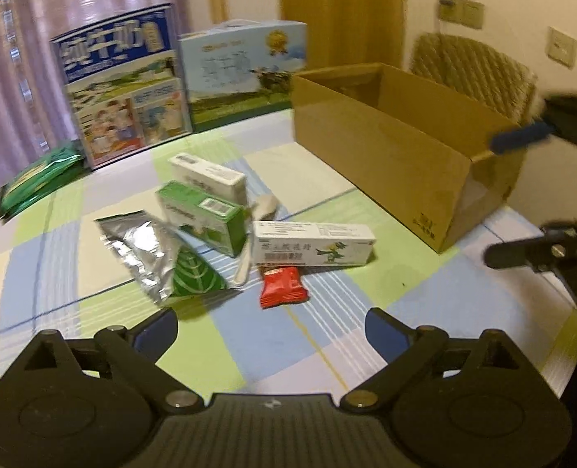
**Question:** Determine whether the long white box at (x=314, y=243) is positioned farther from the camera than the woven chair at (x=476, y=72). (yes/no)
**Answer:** No.

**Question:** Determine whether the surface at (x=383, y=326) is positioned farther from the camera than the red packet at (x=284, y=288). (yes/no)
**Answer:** No.

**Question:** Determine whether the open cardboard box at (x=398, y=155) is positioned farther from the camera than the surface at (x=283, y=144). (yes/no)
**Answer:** No.

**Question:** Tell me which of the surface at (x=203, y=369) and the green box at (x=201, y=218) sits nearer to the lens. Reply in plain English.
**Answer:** Measured from the camera, the closer of the surface at (x=203, y=369) and the green box at (x=201, y=218) is the surface at (x=203, y=369).

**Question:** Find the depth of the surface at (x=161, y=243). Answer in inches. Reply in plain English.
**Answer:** From where the picture was taken, the surface at (x=161, y=243) is about 11.9 in away.

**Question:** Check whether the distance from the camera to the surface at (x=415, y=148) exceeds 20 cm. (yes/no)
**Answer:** Yes.

